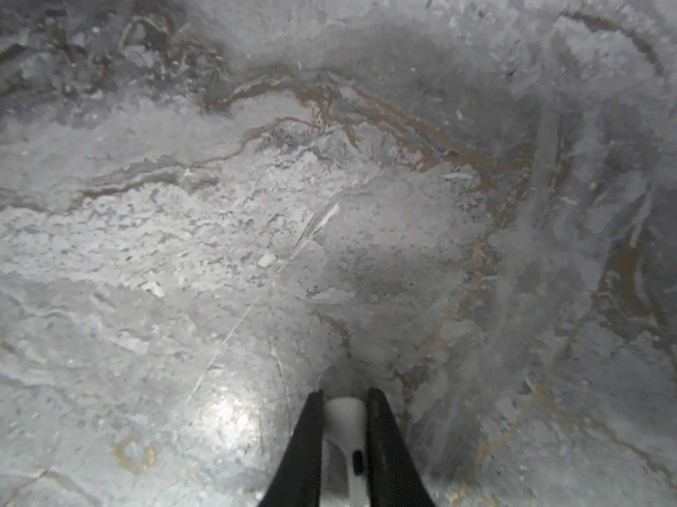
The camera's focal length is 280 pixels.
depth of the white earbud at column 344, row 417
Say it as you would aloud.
ninety-three millimetres
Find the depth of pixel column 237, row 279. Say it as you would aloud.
one hundred millimetres
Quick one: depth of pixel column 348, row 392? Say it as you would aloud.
ninety-nine millimetres
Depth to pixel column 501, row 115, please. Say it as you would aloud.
ninety-six millimetres
